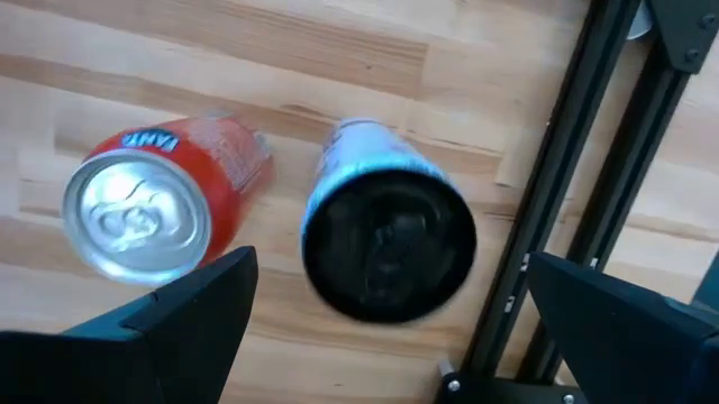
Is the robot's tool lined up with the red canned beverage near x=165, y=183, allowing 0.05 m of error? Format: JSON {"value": false}
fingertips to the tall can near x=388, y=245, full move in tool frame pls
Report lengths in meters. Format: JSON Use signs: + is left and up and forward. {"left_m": 0.004, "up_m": 0.004, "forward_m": 0.005}
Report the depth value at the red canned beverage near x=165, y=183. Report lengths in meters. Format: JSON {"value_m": 0.134}
